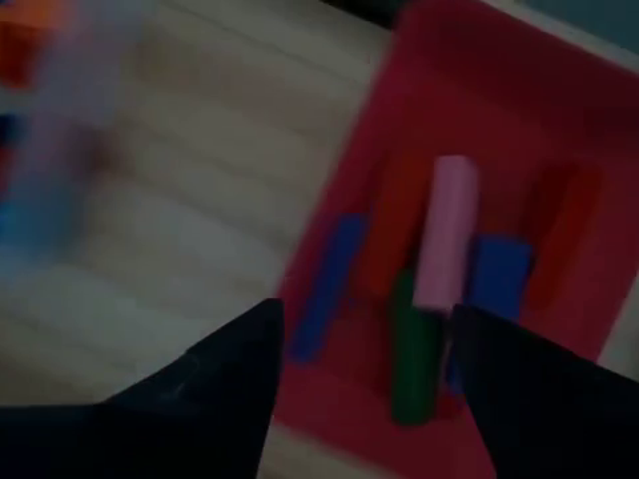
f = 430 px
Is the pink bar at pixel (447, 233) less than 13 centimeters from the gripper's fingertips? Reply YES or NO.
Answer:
YES
